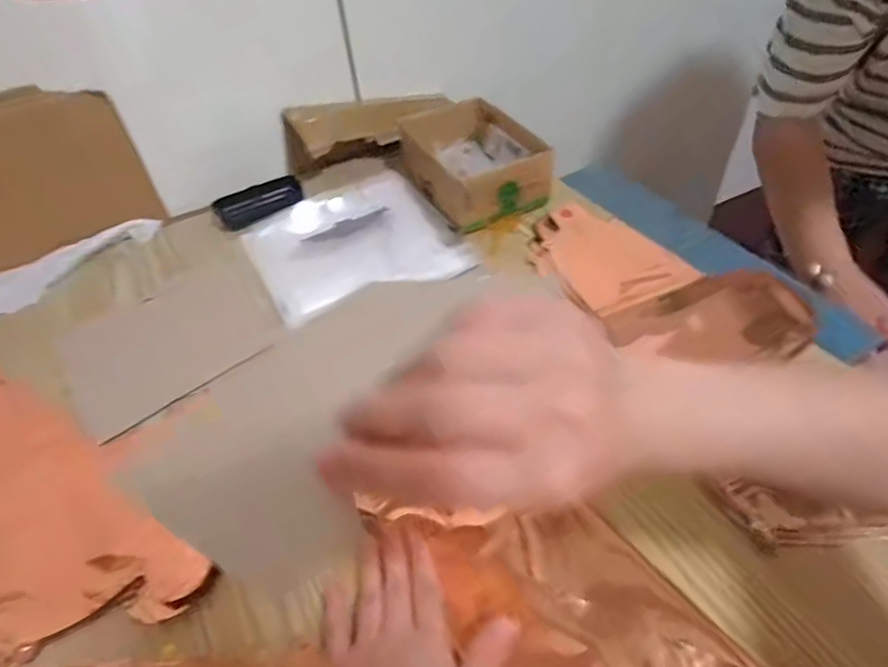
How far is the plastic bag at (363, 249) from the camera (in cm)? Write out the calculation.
Opposite edges: (263, 282), (443, 218)
Physical size: about 21.8 cm
Size in the image = sqrt((443 - 263)^2 + (282 - 218)^2) = 191 px
Focal length: about 540 px
Depth = focal length * physical size / size in the image = 540 * 21.8 / 191 = 61.6 cm
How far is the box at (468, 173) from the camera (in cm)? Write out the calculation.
Opposite edges: (402, 164), (554, 164)
Physical size: about 18.9 cm
Size in the image = 554 - 402 = 152 px
Depth = focal length * physical size / size in the image = 540 * 18.9 / 152 = 67.1 cm
